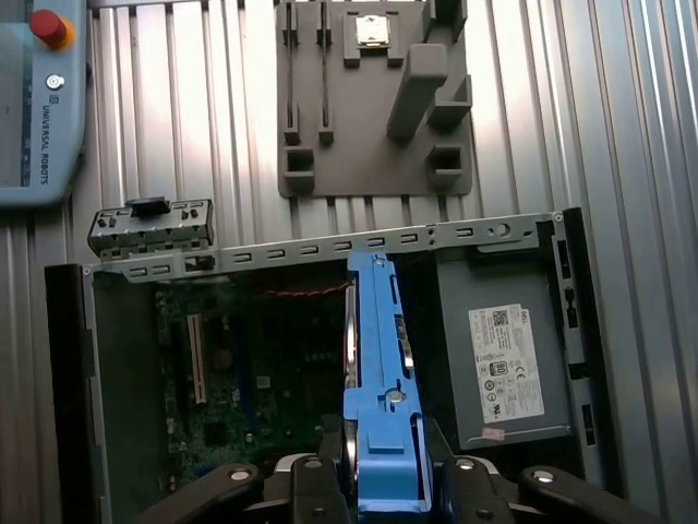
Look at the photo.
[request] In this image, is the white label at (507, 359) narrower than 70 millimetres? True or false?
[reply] True.
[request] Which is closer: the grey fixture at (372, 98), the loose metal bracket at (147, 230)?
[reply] Looks like the loose metal bracket.
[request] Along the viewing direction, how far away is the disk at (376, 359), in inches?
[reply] Approximately 6.4 inches.
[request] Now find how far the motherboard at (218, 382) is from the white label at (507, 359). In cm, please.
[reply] It comes to 27.7 centimetres.
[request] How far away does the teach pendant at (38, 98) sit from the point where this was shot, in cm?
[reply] I'd say 42.7 centimetres.
